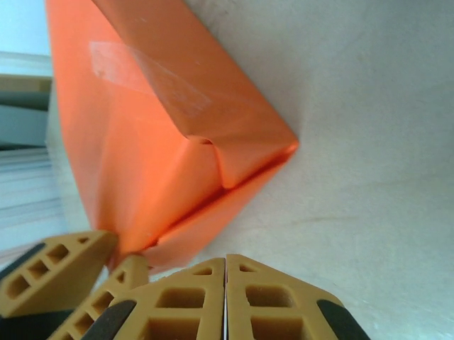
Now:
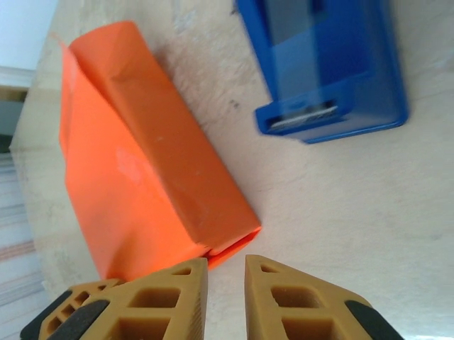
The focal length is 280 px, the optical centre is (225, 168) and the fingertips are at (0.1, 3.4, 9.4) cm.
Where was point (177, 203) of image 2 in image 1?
[163, 90]
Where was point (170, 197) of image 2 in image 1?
[153, 82]
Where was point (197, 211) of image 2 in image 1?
[191, 98]
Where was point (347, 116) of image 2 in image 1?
out of view
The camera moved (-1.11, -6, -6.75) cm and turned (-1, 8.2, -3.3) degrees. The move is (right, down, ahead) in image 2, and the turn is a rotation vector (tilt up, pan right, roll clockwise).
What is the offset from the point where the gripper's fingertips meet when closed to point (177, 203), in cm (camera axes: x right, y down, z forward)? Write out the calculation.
In image 1: (163, 90)
Lens distortion: small
Corrected for the turn = (163, 90) rotated by (1, -8.2, 3.3) degrees = (124, 76)
Disparity in y = 76 - 203 = -127 px
Pixels from centre = 76 - 168 = -92 px
Depth = (focal length * move down - pixels from centre * move ahead) / disparity = (280 * (-6) - (-92) * (-6.75)) / (-127) = (-1680 - 621) / (-127) = -2301 / (-127) = 18.1 cm
Right of the camera = (x - centre x) * depth / focal length = (177 - 225) * 18.1 / 280 = -3.1 cm
Down from the camera = (y - centre y) * depth / focal length = (203 - 168) * 18.1 / 280 = 2.3 cm
From the fingertips = (right, down, depth) - fingertips = (-3.1, 2.3, 18.1) - (0.1, 3.4, 9.4) = (-3.2, -1.1, 8.7) cm
Between the fingers? no
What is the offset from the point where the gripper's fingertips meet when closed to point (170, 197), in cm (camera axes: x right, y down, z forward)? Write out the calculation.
In image 1: (153, 82)
Lens distortion: small
Corrected for the turn = (153, 82) rotated by (1, -8.2, 3.3) degrees = (113, 67)
Disparity in y = 67 - 197 = -130 px
Pixels from centre = 67 - 168 = -101 px
Depth = (focal length * move down - pixels from centre * move ahead) / disparity = (280 * (-6) - (-101) * (-6.75)) / (-130) = (-1680 - 681.75) / (-130) = -2361.75 / (-130) = 18.2 cm
Right of the camera = (x - centre x) * depth / focal length = (170 - 225) * 18.2 / 280 = -3.6 cm
Down from the camera = (y - centre y) * depth / focal length = (197 - 168) * 18.2 / 280 = 1.9 cm
From the fingertips = (right, down, depth) - fingertips = (-3.6, 1.9, 18.2) - (0.1, 3.4, 9.4) = (-3.7, -1.5, 8.8) cm
Between the fingers? no
